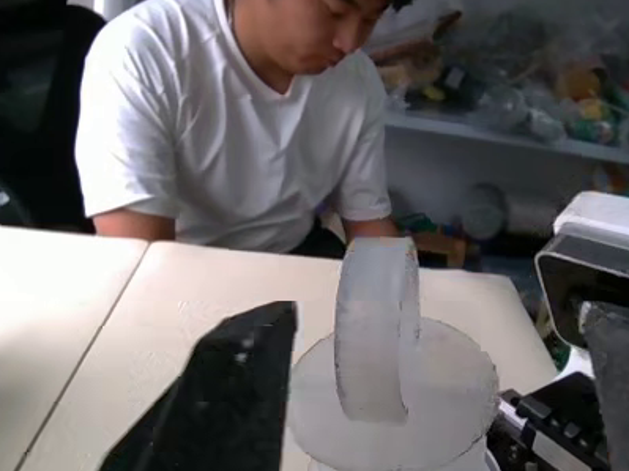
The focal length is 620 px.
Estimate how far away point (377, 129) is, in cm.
101.2
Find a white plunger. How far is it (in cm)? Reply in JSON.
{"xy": [375, 333], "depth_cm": 9.3}
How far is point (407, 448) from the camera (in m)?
0.101
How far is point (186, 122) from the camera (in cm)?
81.8
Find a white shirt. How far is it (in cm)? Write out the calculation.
Position in the image: (245, 103)
Endpoints: (81, 100), (383, 127)
Apparent span = √((383 - 81)² + (127 - 100)²) = 303 px
Actual span ≈ 44.6 cm
Distance = focal length × actual span / apparent span = 620 × 44.6 / 303 = 91.3 cm
